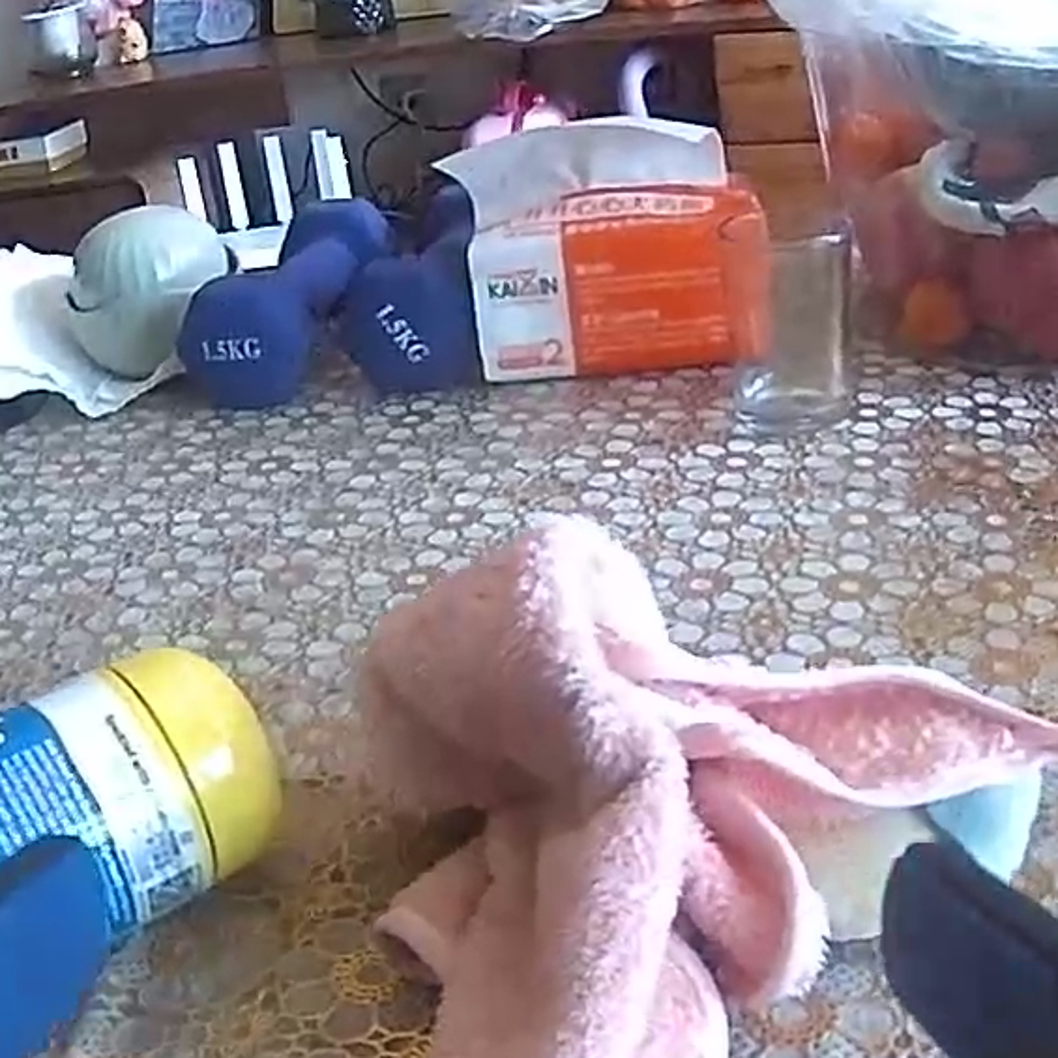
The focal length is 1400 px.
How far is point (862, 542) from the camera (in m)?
0.467
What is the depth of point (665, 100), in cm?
182.1
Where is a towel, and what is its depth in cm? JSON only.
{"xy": [620, 809], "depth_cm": 26.9}
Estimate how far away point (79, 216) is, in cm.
205.1
